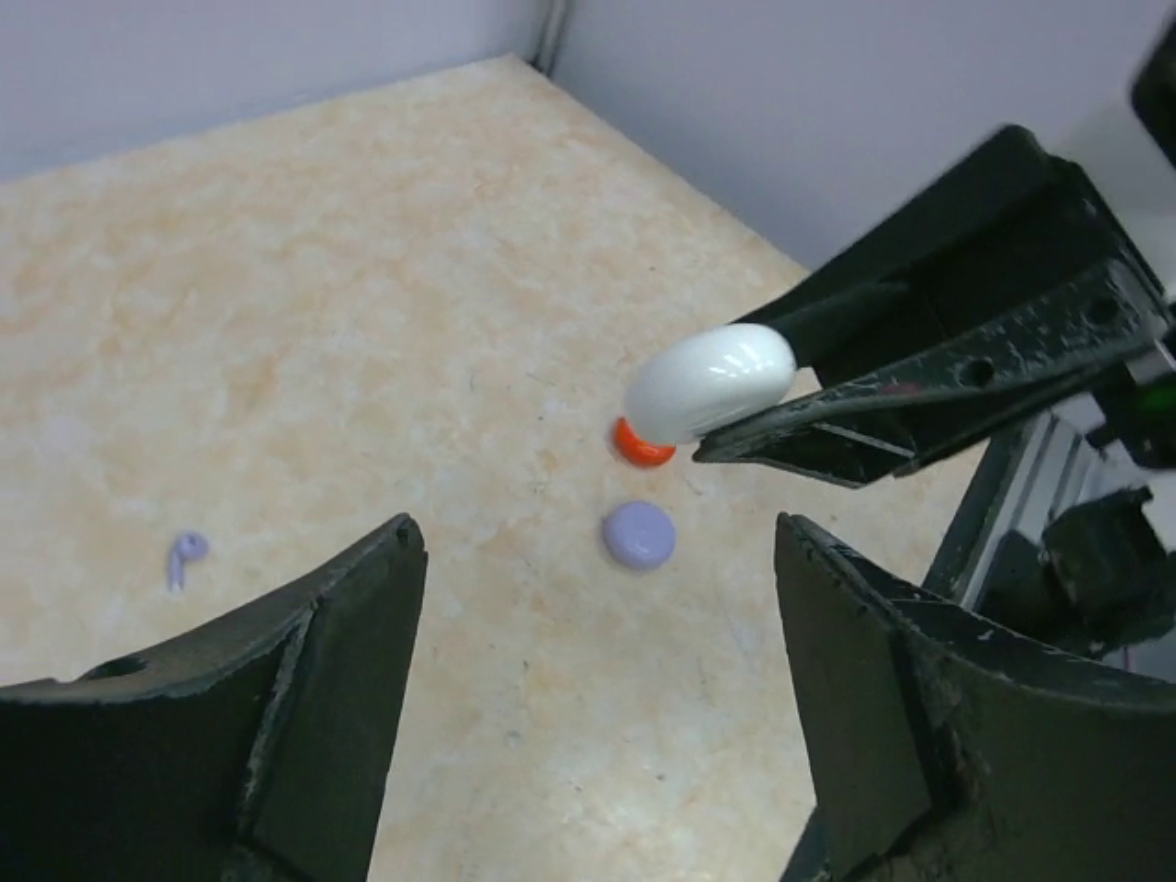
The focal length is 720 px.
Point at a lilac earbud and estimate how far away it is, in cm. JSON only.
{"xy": [184, 552], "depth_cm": 39.5}
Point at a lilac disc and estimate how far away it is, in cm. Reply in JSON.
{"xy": [638, 535], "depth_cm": 48.6}
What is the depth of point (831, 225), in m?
0.80
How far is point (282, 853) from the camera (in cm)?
8.4
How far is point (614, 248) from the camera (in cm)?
70.1
